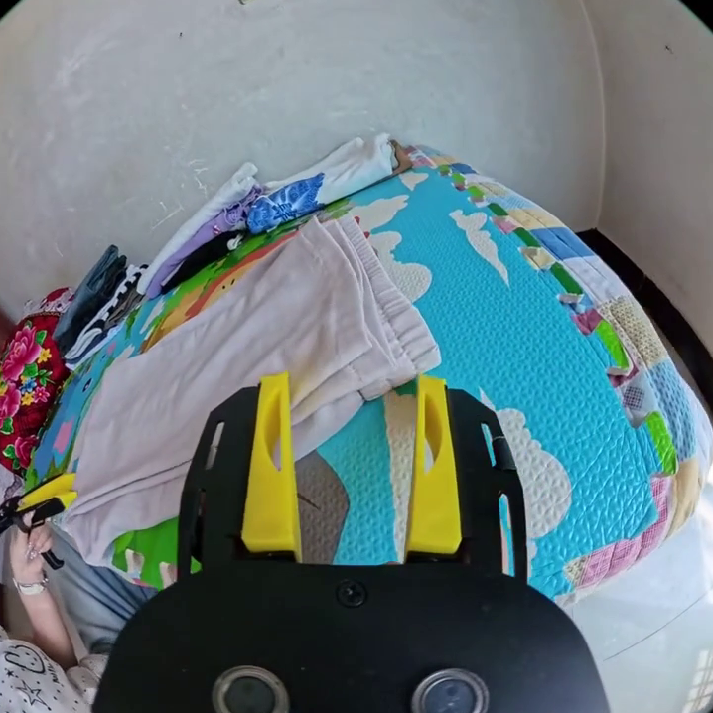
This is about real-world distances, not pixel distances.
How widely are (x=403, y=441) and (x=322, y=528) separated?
0.090 metres

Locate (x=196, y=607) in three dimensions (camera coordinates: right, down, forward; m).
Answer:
(-0.032, 0.049, 0.035)

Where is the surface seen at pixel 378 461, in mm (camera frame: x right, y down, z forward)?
(17, 78, 198)

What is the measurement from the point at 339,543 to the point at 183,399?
0.841 ft

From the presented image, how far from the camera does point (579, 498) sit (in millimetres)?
127

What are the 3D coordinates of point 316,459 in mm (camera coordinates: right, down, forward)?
(-33, 84, 217)

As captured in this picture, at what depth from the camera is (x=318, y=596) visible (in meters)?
0.041

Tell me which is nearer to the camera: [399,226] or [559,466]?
[559,466]

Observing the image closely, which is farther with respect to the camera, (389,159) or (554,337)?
(389,159)

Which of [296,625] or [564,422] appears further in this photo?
[564,422]

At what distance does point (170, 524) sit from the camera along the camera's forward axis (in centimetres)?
22.2

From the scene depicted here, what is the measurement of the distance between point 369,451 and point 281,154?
3.283 feet

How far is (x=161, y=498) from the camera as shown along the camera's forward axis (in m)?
0.224

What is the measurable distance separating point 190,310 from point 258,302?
0.324m

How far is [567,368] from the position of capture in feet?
0.592

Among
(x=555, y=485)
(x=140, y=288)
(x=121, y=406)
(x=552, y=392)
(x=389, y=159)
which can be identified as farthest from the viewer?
(x=140, y=288)

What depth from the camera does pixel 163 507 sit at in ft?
0.716

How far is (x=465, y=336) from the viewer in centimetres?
23.7

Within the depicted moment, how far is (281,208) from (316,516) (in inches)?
26.35

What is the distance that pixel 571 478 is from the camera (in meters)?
0.137

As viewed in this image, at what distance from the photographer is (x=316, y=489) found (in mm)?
201

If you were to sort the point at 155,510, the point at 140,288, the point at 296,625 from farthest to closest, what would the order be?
the point at 140,288, the point at 155,510, the point at 296,625

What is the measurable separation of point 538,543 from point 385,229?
1.404 feet
